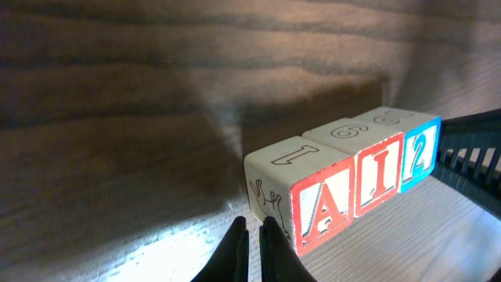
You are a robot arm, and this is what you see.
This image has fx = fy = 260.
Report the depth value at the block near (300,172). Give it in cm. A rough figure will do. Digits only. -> 8
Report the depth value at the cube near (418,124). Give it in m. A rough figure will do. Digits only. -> 0.11
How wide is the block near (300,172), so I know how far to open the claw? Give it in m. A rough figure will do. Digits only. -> 0.04
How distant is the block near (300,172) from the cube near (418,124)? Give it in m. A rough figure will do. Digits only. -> 0.06
